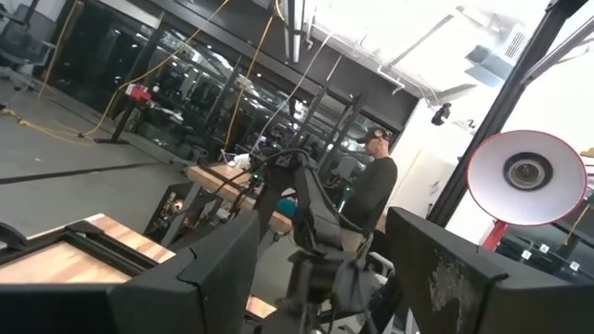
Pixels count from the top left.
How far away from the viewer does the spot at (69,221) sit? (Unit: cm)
about 221.9 cm
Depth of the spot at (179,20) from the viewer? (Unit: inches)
about 185.0 in
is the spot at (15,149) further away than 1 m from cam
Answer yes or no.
yes
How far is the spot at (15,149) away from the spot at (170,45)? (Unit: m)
about 2.699 m
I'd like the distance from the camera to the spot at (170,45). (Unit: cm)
about 472.2 cm
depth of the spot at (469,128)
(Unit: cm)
about 457.0 cm
